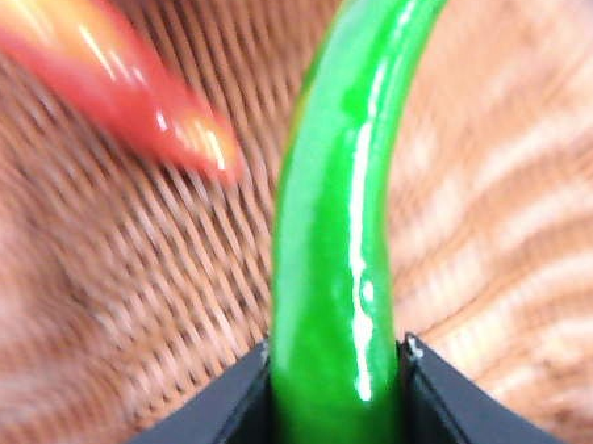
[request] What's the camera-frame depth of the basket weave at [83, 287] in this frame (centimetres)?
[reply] Looks like 19.7 cm.
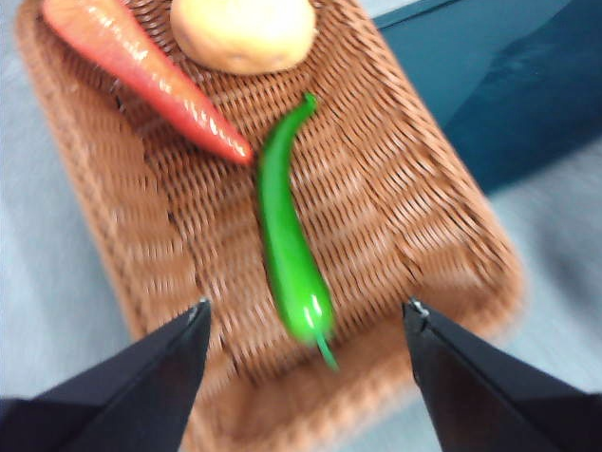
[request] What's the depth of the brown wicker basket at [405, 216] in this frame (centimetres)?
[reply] Looks like 27.3 cm.
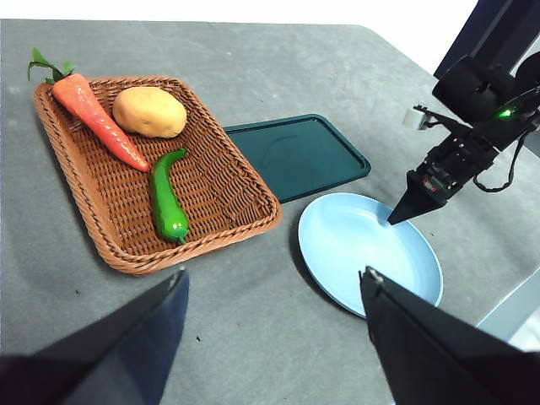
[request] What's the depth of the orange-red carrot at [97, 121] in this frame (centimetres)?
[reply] Looks like 45.2 cm.
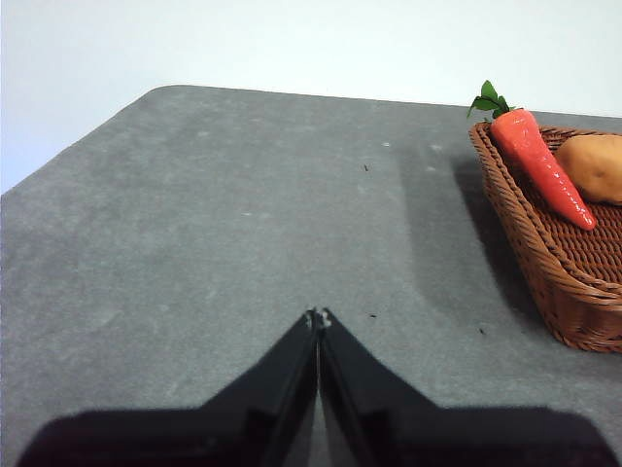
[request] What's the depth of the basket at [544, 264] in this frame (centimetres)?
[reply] Looks like 26.6 cm.
